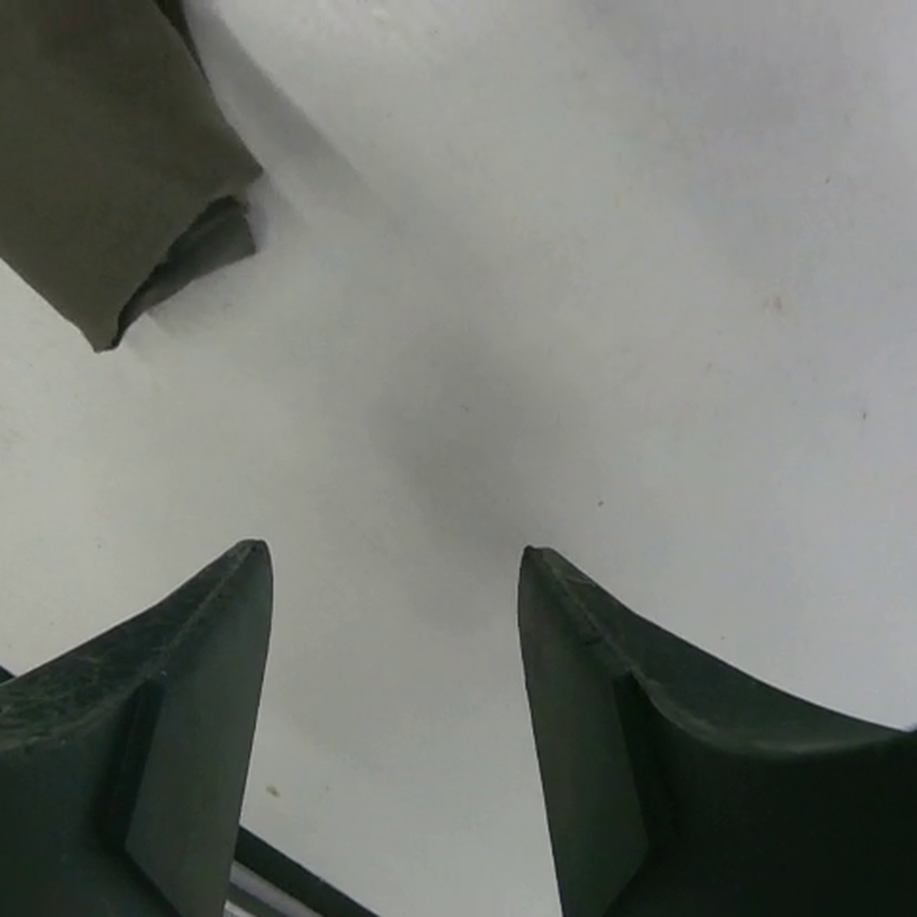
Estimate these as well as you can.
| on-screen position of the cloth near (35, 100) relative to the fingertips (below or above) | Above. |
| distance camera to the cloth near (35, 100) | 0.143 metres. |
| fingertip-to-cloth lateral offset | 0.062 metres left. |
